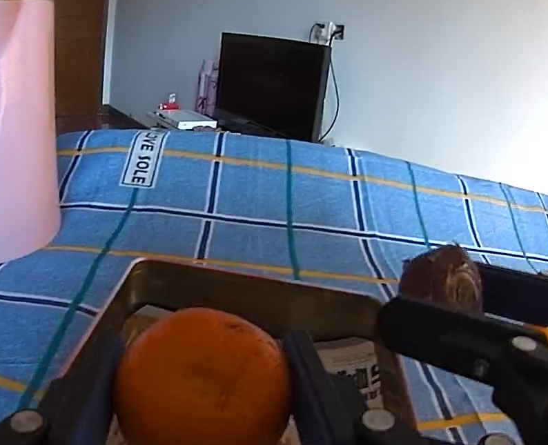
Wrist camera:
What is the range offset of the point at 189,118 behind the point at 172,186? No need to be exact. 182 cm
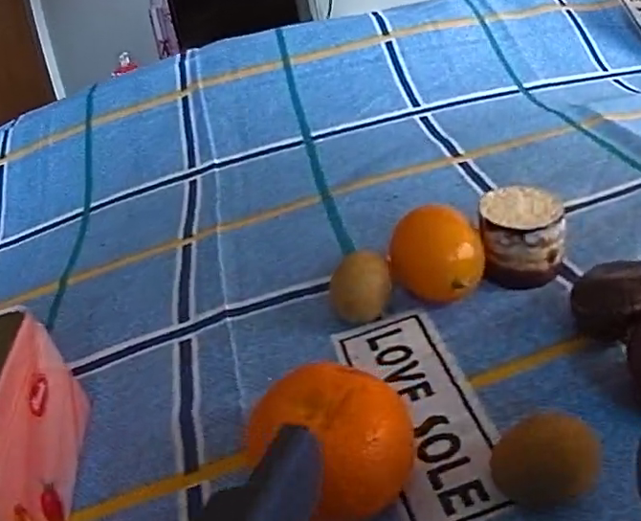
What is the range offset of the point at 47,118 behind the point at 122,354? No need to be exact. 18 cm
